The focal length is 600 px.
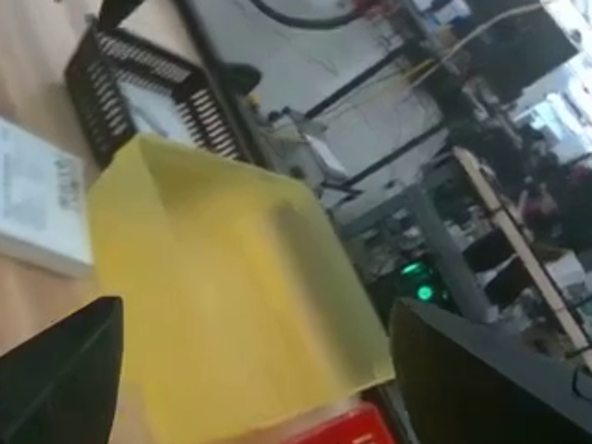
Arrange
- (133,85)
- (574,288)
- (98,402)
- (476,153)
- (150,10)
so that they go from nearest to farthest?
(98,402), (133,85), (150,10), (574,288), (476,153)

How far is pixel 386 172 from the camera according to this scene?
3.333m

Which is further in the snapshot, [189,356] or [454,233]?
[454,233]

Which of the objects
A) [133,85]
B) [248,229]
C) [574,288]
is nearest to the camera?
[133,85]

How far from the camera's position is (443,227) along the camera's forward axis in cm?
299.8

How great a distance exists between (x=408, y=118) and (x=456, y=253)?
0.805 meters

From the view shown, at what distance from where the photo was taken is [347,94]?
3.406m

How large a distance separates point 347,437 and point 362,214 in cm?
288.5

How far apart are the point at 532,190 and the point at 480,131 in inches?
15.16

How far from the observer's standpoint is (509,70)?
115.95 inches

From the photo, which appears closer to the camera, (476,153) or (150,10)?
(150,10)

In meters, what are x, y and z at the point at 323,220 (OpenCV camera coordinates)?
(0.023, -0.002, 0.557)

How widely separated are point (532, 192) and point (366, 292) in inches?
110.43

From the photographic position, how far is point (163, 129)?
0.463m

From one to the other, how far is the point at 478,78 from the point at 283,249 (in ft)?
8.669

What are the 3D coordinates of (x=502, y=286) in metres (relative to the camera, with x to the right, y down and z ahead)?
(0.937, 0.297, 2.946)

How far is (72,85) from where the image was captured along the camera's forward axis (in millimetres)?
425

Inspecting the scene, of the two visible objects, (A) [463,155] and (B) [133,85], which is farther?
(A) [463,155]

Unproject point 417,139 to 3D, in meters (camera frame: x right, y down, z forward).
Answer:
(0.621, -0.436, 3.264)

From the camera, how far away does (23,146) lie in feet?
1.085

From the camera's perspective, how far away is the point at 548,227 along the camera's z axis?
300.8cm

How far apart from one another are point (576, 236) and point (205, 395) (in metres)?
2.950

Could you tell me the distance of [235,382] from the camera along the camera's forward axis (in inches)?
16.59
